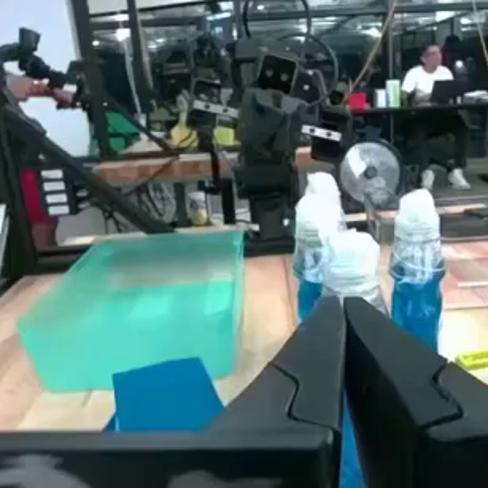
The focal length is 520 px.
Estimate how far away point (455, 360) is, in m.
0.43
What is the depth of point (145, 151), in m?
1.85
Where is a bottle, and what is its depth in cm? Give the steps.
Pixel: (417, 258)
Opposite edges: (391, 269), (444, 269)
Apparent size = 444 - 391 = 53 px
Real size ≈ 3.5 cm
Distance = focal length * real size / apparent size = 520 * 3.5 / 53 = 34.3 cm
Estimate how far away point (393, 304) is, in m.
0.37
